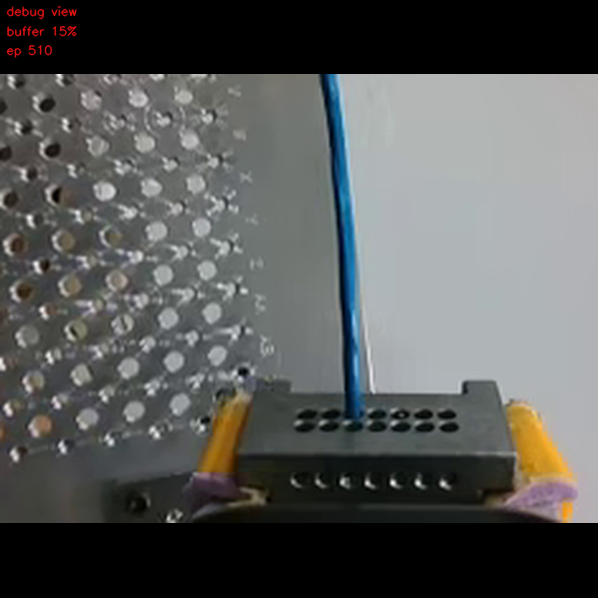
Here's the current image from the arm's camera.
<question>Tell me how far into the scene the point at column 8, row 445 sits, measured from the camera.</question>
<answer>That's 348 mm.</answer>
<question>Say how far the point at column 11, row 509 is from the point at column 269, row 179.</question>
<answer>Roughly 187 mm.</answer>
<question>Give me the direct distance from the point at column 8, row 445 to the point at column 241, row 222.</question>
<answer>About 142 mm.</answer>
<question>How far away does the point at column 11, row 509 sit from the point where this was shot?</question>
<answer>Roughly 349 mm from the viewpoint.</answer>
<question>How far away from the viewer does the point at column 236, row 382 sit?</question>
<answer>The camera is 364 mm from the point at column 236, row 382.</answer>
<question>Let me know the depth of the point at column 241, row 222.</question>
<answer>Its depth is about 364 mm.</answer>
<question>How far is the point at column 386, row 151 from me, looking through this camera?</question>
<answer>It's 377 mm away.</answer>
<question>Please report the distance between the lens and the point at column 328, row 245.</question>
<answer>Its depth is about 370 mm.</answer>
